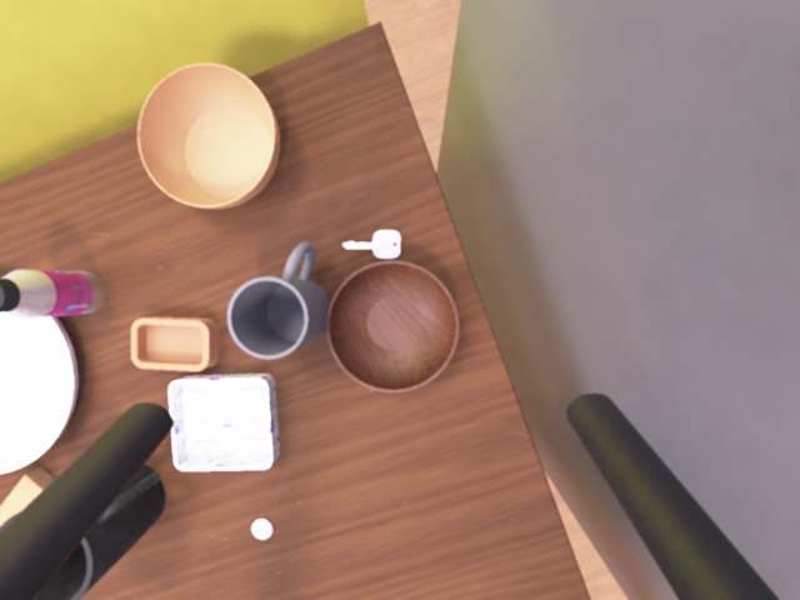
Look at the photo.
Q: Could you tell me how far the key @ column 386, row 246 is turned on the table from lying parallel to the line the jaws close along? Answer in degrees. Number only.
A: 1
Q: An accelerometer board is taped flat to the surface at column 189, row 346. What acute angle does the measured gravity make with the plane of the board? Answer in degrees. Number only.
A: 90
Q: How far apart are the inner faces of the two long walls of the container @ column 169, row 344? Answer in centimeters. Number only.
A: 3.9
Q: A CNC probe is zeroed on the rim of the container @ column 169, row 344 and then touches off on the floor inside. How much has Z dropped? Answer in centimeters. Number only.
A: 1.4
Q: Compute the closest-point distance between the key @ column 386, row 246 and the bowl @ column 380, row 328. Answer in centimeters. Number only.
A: 1.9
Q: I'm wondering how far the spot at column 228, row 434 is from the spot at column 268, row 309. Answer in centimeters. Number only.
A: 14.2
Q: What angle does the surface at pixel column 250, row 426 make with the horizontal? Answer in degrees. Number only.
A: 0
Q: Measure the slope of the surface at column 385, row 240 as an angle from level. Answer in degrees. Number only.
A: 0
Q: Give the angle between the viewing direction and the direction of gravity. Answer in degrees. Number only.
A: 4
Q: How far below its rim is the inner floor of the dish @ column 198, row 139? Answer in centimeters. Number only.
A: 4.2
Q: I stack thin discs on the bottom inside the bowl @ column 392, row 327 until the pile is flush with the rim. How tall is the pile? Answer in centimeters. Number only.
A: 3.2
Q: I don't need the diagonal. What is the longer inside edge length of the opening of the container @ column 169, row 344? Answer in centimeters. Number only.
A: 6.9
